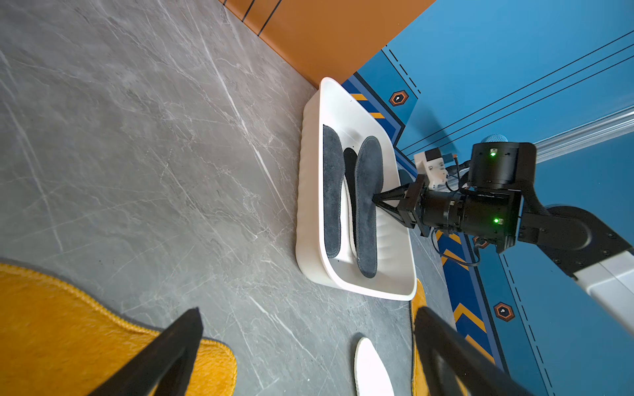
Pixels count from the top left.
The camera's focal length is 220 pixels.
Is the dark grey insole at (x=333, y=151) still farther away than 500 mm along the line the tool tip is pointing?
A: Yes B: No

B

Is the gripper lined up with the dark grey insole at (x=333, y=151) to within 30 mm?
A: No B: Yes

A

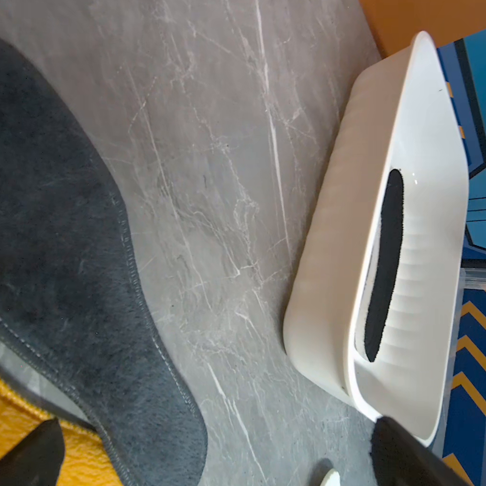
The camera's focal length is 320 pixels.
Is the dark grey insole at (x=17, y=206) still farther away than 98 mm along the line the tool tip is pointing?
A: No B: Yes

A

